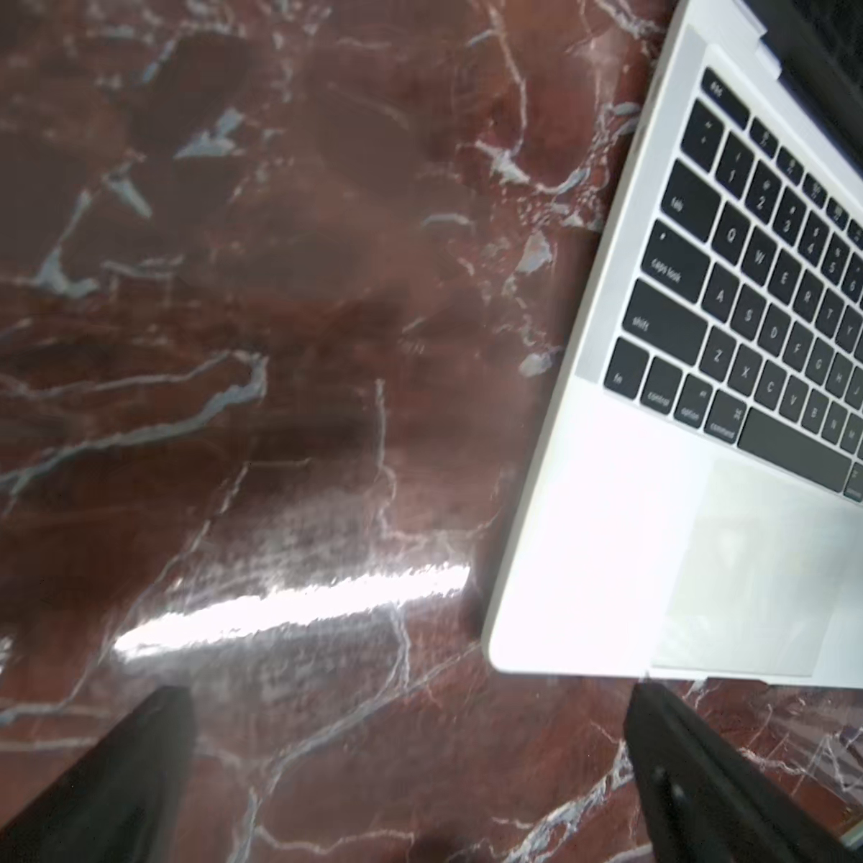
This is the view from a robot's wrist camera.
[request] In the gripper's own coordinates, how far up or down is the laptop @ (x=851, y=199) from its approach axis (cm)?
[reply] up: 7.7
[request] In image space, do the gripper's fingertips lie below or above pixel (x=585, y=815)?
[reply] above
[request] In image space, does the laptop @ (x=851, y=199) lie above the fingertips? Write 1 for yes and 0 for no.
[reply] 1
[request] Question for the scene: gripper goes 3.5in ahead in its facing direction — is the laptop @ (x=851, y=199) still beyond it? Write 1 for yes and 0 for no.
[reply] 1
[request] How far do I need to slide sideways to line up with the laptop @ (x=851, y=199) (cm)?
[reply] right: 18.2
